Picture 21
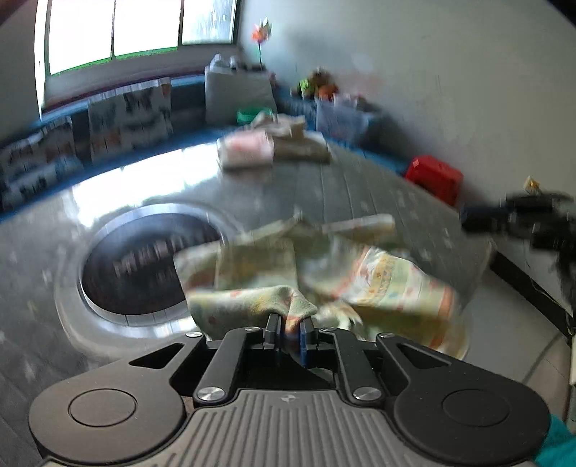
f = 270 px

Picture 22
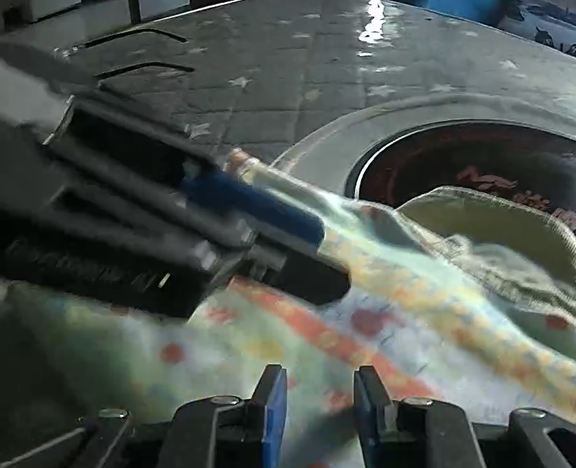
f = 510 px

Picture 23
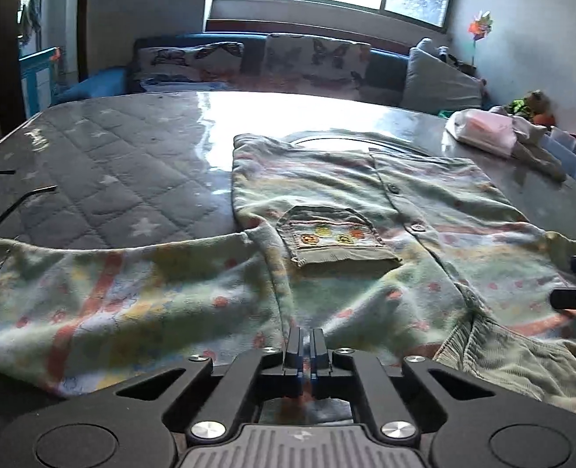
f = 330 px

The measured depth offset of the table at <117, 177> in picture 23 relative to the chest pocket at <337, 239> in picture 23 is 5.3 centimeters.
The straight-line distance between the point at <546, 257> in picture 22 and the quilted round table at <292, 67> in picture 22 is 33.1 centimeters.
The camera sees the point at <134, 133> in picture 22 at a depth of 16.8 centimeters.
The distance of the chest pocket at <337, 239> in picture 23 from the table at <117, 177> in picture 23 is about 22.2 centimeters.
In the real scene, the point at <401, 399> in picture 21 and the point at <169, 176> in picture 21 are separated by 59.4 centimeters, point to point.
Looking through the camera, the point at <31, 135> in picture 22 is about 12.5 centimeters away.
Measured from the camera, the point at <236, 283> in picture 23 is 19.1 centimeters away.
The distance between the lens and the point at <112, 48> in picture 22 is 58.2 centimeters.
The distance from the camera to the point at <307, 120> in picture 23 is 47.7 centimeters.
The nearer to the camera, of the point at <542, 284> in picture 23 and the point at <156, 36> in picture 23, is the point at <542, 284> in picture 23.
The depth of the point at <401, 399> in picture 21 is 5.5 centimeters.
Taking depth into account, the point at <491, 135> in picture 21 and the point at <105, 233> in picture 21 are 179.6 centimeters apart.
